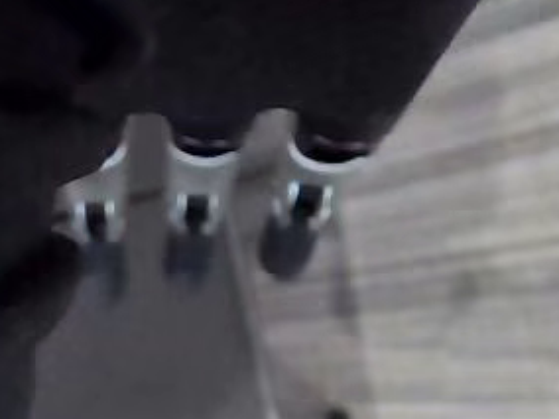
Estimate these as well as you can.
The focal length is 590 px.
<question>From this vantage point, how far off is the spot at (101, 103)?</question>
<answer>6.8 cm</answer>
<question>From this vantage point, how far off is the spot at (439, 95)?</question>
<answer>64.6 cm</answer>
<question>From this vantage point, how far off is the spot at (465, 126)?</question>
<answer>64.3 cm</answer>
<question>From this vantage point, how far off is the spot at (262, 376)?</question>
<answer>50.4 cm</answer>
